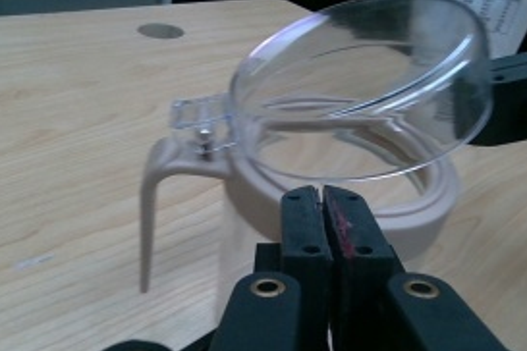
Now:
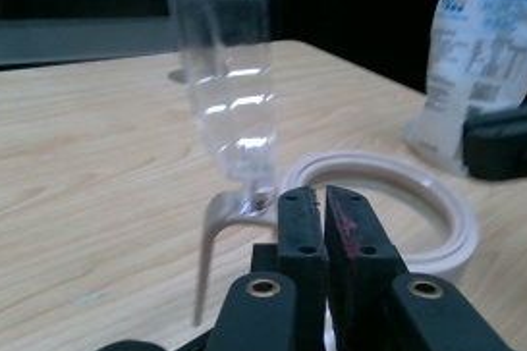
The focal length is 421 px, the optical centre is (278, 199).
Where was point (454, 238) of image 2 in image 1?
[430, 191]
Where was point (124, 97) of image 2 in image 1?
[87, 50]
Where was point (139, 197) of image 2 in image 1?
[96, 155]
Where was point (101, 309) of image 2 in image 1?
[43, 274]
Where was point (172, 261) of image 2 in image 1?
[128, 223]
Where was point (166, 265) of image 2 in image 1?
[121, 227]
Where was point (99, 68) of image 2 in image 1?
[62, 20]
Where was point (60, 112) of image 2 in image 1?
[15, 65]
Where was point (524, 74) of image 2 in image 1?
[516, 26]
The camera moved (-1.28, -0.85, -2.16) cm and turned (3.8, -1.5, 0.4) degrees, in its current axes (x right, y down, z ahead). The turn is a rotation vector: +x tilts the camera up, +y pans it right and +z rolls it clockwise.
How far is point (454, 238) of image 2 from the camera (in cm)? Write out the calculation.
Match in image 1: (430, 191)
Lens distortion: small
Without the rotation = (430, 191) rotated by (-3.8, 1.5, -0.4) degrees = (443, 218)
Parallax in y = 218 - 238 = -20 px
Pixels from centre = 218 - 199 = 19 px
Depth = (focal length * move down - pixels from centre * move ahead) / parallax = (421 * (-0.85) - 19 * (-2.16)) / (-20) = (-357.85 - (-41.04)) / (-20) = -316.81 / (-20) = 15.8 cm
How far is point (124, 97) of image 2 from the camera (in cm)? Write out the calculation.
Match in image 1: (87, 50)
Lens distortion: small
Without the rotation = (87, 50) rotated by (-3.8, 1.5, -0.4) degrees = (103, 83)
Parallax in x = 103 - 124 = -21 px
Pixels from centre = 103 - 278 = -175 px
Depth = (focal length * move right - pixels from centre * move ahead) / parallax = (421 * (-1.28) - (-175) * (-2.16)) / (-21) = (-538.88 - 378) / (-21) = -916.88 / (-21) = 43.7 cm
